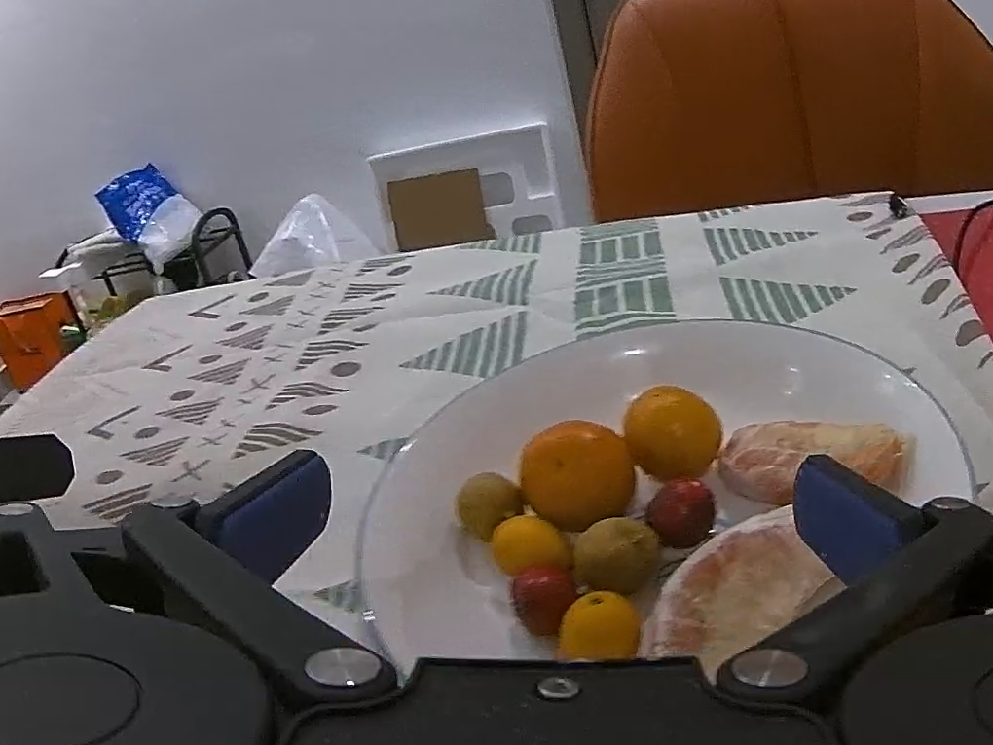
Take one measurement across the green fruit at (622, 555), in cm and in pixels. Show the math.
Actual size ~ 2.8 cm
Edge pixels: (573, 548), (656, 561)
Apparent size = sqrt((656 - 573)**2 + (561 - 548)**2) = 84 px
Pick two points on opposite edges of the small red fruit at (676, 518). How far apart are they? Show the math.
Actual size ~ 2.3 cm
Edge pixels: (659, 536), (707, 488)
Apparent size = sqrt((707 - 659)**2 + (536 - 488)**2) = 68 px
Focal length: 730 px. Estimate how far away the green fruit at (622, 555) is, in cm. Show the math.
Distance from the camera = focal length * actual size / apparent size = 730 * 2.8 / 84 = 24.3 cm
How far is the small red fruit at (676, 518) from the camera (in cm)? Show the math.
Distance from the camera = focal length * actual size / apparent size = 730 * 2.3 / 68 = 24.7 cm
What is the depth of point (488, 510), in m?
0.256
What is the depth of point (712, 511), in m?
0.240
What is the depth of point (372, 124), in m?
1.789
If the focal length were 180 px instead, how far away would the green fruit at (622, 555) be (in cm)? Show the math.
Distance from the camera = focal length * actual size / apparent size = 180 * 2.8 / 84 = 6.0 cm
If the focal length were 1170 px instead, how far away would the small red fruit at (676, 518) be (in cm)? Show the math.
Distance from the camera = focal length * actual size / apparent size = 1170 * 2.3 / 68 = 39.6 cm
